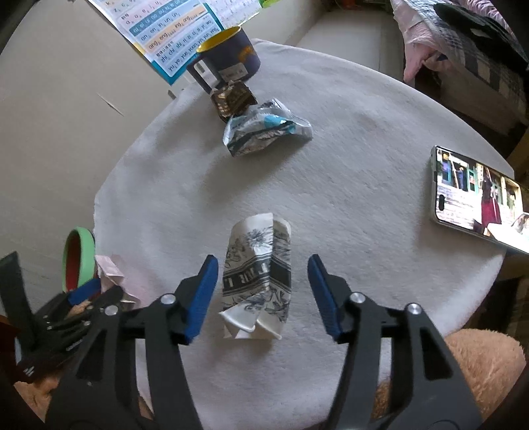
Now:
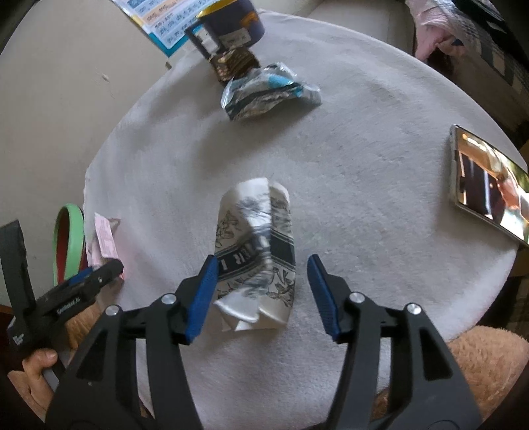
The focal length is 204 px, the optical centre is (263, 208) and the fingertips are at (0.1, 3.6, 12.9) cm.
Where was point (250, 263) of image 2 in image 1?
[252, 283]
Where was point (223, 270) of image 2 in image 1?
[230, 287]
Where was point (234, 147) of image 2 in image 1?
[237, 180]
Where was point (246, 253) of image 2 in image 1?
[250, 275]
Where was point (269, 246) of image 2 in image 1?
[269, 271]
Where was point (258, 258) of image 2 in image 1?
[259, 280]
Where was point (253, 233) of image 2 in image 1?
[256, 260]
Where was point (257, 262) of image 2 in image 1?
[258, 283]
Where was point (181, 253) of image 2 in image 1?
[190, 271]
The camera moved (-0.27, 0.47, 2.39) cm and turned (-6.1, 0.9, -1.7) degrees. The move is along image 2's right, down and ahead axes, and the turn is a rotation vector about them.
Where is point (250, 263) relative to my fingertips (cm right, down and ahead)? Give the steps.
Same point in image 1: (252, 283)
Lens distortion: small
With the camera's turn undone = (252, 283) rotated by (6.1, -0.9, 1.7) degrees = (247, 259)
Disparity in y = 259 − 263 = -4 px, too small to triangulate
Estimated depth ≈ 11.2 cm
Right of the camera = (x − centre x) × depth / focal length = (250 − 263) × 11.2 / 204 = -0.7 cm
Down from the camera = (y − centre y) × depth / focal length = (263 − 208) × 11.2 / 204 = 3.0 cm
Offset = (right, down, depth) − fingertips = (-0.7, 3.0, 11.2) − (0.1, 3.6, 12.9) = (-0.8, -0.6, -1.7) cm
Between the fingers? yes
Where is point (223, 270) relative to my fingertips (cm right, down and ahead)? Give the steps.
Same point in image 1: (230, 287)
Lens distortion: small
With the camera's turn undone = (230, 287) rotated by (6.1, -0.9, 1.7) degrees = (226, 262)
Disparity in y = 262 − 270 = -8 px, too small to triangulate
Estimated depth ≈ 11.8 cm
Right of the camera ≈ -2.4 cm
Down from the camera ≈ 3.8 cm
Offset = (right, down, depth) − fingertips = (-2.4, 3.8, 11.8) − (0.1, 3.6, 12.9) = (-2.5, 0.2, -1.1) cm
Between the fingers? maybe
